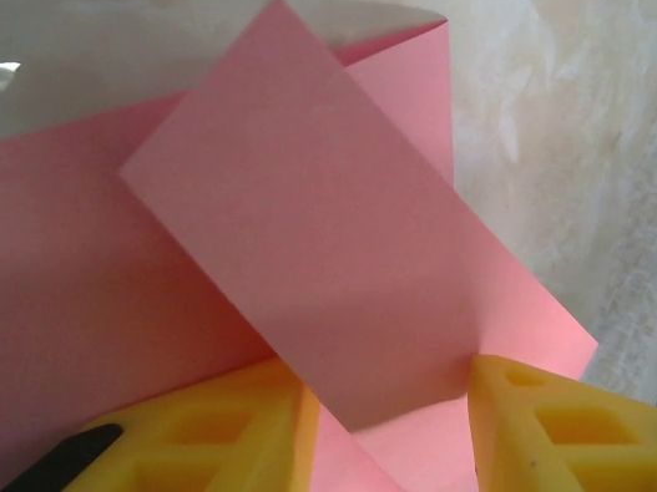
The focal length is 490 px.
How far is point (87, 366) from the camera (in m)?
0.064
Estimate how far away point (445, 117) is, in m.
0.106
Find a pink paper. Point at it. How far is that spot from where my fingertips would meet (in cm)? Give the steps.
Where the fingertips would meet: at (395, 376), depth ≈ 9.4 cm
Pink paper: at (342, 243), depth ≈ 7.3 cm
Forward = object depth - fingertip depth = 7.3 - 9.4 = -2.1 cm
Right of the fingertips ≈ -0.8 cm
Down from the fingertips ≈ -2.7 cm
Straight-line distance = √(forward² + right² + down²) = √((-2.1)² + (-0.8)² + (-2.7)²) = 3.5 cm
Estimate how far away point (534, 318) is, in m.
0.100
